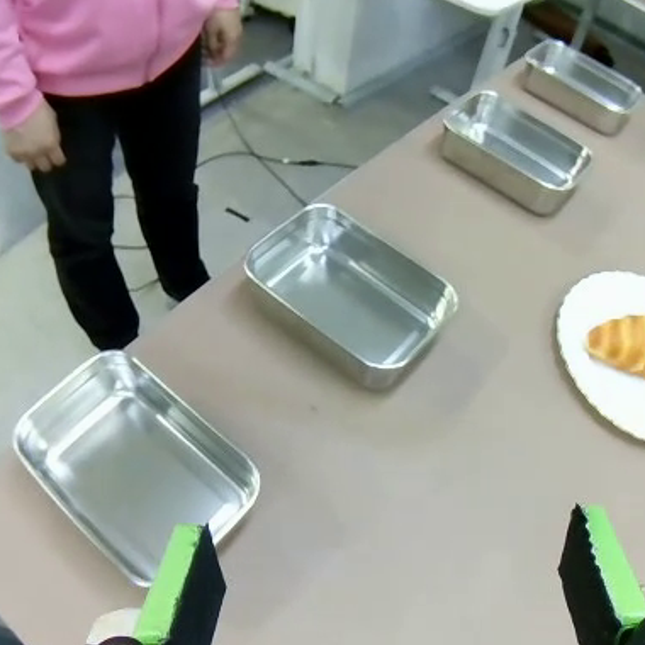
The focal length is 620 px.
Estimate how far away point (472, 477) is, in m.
0.534
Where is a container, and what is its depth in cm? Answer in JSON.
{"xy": [347, 292], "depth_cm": 62.0}
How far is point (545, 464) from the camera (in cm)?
55.0
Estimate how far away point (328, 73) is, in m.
2.151
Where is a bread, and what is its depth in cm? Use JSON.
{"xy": [637, 343], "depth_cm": 58.6}
